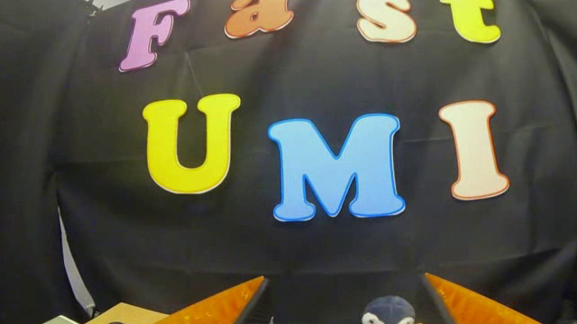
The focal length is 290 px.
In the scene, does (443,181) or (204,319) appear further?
(443,181)

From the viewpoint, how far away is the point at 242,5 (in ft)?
2.668

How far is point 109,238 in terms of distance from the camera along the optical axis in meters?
0.797

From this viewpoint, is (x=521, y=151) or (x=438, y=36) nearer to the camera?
(x=521, y=151)

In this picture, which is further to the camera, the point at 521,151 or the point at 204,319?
the point at 521,151

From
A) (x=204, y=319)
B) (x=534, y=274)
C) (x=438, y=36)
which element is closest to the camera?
(x=204, y=319)

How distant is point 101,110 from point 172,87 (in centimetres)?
31.1

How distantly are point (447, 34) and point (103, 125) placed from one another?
114.7cm

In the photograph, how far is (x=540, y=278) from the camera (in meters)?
0.505

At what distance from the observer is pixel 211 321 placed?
0.097m

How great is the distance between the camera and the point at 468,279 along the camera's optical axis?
0.584 meters

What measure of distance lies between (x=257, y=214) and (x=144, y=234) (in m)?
0.378

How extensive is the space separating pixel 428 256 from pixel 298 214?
351 mm

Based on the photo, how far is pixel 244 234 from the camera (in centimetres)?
73.2

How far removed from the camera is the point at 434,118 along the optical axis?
673 mm

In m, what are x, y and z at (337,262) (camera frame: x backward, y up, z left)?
(-0.679, -0.289, -0.113)

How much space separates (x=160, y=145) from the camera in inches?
30.95

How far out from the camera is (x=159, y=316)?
0.700 metres

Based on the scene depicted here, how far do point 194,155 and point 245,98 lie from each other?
0.735 ft

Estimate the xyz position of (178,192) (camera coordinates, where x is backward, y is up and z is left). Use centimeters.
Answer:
(-76.4, -9.5, 30.7)

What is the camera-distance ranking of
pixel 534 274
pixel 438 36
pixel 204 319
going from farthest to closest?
1. pixel 438 36
2. pixel 534 274
3. pixel 204 319

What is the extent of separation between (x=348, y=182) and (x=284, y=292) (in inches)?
14.78

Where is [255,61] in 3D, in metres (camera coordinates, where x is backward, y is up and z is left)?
(-0.771, 0.320, 0.102)
